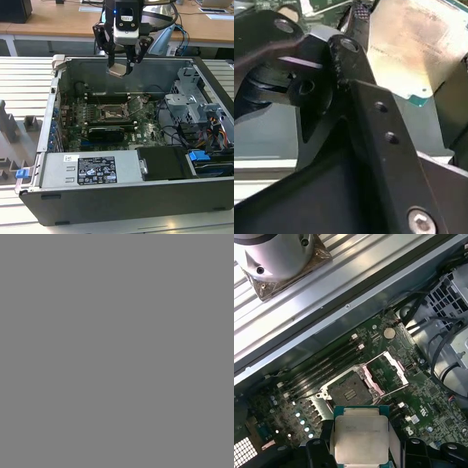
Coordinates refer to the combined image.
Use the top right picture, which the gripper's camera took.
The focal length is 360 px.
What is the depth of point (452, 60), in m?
0.15
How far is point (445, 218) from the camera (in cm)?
7.4
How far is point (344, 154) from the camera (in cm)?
7.7
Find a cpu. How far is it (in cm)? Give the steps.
Pixel: (423, 40)
Edges: (369, 14), (456, 65)
Span in pixels = √((456 - 369)² + (65 - 14)²) = 101 px
Physical span ≈ 4.2 cm
Depth = focal length × physical span / span in pixels = 360 × 4.2 / 101 = 15.0 cm
